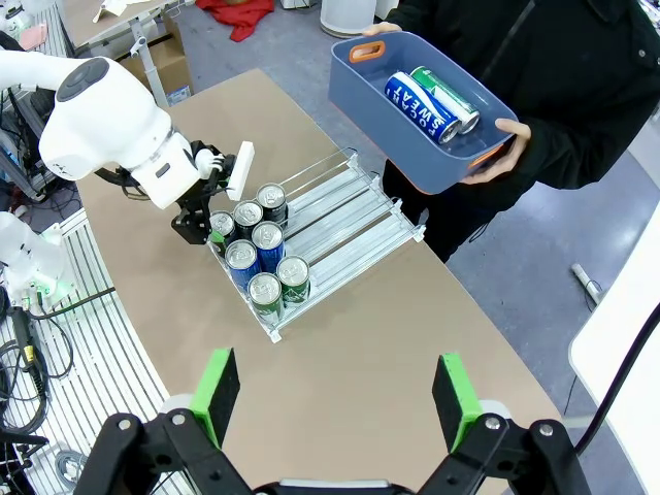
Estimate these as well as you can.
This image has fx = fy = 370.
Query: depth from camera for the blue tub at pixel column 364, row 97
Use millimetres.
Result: 539 millimetres.
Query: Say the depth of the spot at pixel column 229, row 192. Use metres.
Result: 0.442 metres.
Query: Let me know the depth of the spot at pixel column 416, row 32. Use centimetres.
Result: 64.6 centimetres.
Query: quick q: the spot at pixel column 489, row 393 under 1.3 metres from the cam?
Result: Yes.
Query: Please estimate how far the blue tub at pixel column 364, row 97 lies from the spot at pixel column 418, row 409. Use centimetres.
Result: 54.8 centimetres.
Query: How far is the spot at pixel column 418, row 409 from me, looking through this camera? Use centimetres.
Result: 63.2 centimetres.
